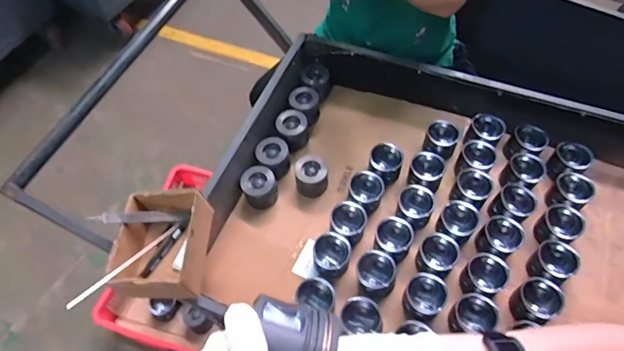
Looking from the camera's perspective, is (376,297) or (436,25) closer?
(376,297)

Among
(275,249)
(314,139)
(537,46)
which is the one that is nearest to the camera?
(275,249)

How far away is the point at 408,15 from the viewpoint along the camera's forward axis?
3.847 ft

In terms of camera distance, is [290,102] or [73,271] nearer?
[290,102]

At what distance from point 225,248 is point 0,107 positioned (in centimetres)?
160.0

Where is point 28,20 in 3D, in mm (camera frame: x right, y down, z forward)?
(-1270, -694, 1915)

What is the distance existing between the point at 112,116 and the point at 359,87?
1036mm

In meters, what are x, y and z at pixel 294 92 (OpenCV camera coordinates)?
(-0.047, -0.223, 1.146)

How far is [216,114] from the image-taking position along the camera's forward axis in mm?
1741

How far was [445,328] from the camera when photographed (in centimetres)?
90.6

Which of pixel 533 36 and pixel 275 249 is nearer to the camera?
pixel 275 249

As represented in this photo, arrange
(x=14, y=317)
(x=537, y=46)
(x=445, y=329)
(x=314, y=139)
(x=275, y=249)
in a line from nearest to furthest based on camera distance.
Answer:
1. (x=445, y=329)
2. (x=275, y=249)
3. (x=314, y=139)
4. (x=537, y=46)
5. (x=14, y=317)

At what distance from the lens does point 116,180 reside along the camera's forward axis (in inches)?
68.88

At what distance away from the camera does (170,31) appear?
2165mm

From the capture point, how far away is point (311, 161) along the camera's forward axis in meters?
1.061

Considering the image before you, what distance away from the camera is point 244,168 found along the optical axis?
1038 mm

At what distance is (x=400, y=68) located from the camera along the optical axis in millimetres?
1142

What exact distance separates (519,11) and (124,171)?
1.544 m

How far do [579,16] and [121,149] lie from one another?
1657mm

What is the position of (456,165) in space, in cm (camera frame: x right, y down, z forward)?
(37.6, -2.7, 111.1)

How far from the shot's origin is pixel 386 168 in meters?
1.049

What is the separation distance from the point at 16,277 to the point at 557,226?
1.761m

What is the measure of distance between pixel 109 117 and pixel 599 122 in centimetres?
164.3
